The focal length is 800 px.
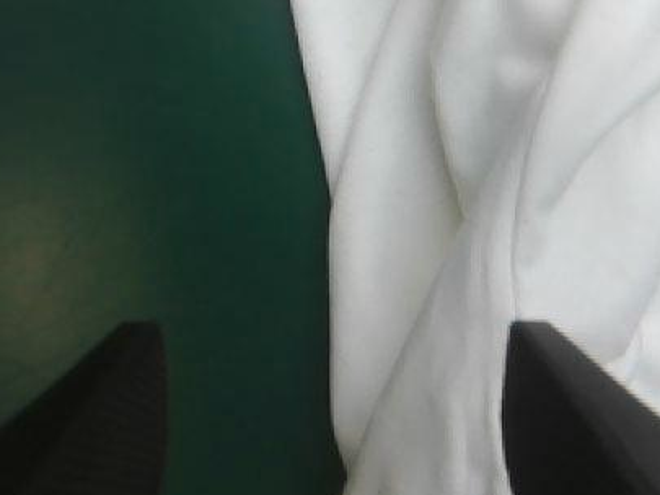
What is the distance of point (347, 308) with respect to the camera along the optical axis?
9.43 inches

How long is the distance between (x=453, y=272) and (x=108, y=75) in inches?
4.43

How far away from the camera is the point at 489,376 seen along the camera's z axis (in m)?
0.199

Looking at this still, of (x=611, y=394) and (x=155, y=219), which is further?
(x=155, y=219)

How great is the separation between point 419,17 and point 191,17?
6.5 centimetres

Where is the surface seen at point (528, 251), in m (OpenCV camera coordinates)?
(0.049, 0.001, 0.198)

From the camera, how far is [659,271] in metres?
0.208

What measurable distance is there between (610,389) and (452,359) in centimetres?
10.5

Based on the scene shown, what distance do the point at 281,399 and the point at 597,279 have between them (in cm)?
9.9

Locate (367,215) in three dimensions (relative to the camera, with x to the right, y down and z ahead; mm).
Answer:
(11, -9, 234)

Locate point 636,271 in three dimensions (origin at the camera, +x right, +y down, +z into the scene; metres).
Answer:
(0.077, 0.006, 0.204)

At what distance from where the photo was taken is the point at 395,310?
0.788ft

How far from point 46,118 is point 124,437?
154mm

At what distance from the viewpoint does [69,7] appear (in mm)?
225

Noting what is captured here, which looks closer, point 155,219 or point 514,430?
point 514,430

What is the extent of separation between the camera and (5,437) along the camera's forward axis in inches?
3.41

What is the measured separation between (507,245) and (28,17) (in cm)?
14.8

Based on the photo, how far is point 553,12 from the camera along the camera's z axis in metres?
0.200

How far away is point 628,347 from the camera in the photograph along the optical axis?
0.217 m

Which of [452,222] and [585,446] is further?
[452,222]

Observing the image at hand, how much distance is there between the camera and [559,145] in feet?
0.623
